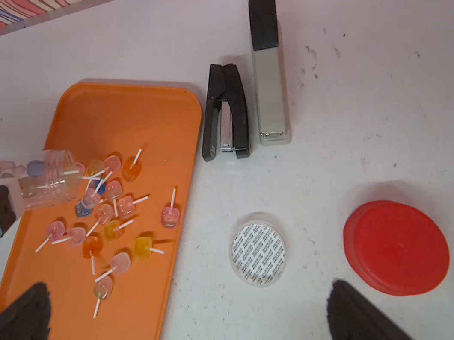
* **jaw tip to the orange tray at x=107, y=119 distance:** 32.5cm.
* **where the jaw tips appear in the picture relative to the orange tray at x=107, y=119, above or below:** Below.
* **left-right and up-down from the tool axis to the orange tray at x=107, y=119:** Left: 11.8cm, down: 7.0cm.
